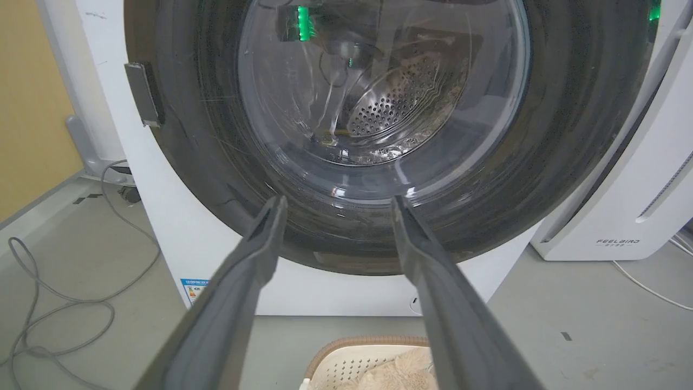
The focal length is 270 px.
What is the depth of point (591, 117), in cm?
26.1
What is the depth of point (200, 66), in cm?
25.9
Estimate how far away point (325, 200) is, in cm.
36.5
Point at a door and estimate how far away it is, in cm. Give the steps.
Pixel: (569, 136)
Endpoints: (154, 137), (614, 137)
Span in the image = 614 - 154 = 460 px
Real span: about 48.8 cm
Distance = focal length * real span / span in the image = 270 * 48.8 / 460 = 28.6 cm
